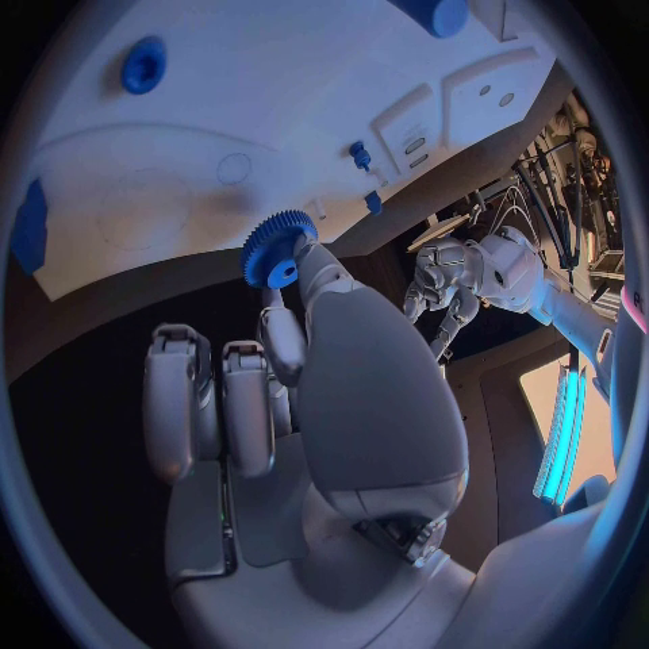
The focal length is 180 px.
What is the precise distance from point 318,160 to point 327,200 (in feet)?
0.227

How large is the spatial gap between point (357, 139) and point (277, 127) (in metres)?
0.071

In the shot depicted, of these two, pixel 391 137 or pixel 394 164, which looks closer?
pixel 391 137

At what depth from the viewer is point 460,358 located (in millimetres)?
2595

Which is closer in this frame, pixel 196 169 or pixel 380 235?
pixel 196 169

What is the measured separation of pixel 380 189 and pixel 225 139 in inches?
8.24

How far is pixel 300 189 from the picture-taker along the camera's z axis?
15.1 centimetres

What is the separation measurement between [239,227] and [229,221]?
18 mm

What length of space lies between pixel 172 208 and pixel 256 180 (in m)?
0.061

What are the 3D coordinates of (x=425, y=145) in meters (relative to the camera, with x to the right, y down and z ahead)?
(0.109, -0.148, 0.134)

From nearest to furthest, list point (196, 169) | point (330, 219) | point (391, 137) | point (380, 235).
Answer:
point (196, 169)
point (391, 137)
point (330, 219)
point (380, 235)

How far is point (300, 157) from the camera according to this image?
11.4 cm

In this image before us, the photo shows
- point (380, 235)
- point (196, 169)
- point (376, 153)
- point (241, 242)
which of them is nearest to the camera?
point (196, 169)

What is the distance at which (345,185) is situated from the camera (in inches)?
7.01

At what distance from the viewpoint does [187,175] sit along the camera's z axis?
0.245 feet

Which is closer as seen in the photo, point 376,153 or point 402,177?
point 376,153

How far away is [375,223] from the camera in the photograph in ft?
1.210

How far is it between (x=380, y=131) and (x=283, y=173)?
0.266ft

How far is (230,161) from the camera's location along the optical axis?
0.086 metres

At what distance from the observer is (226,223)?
0.451 ft

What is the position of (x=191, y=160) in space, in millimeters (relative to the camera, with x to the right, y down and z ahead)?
(-69, -71, 69)

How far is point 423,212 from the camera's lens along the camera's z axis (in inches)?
18.04

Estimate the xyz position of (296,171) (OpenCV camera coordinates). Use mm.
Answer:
(-18, -98, 125)
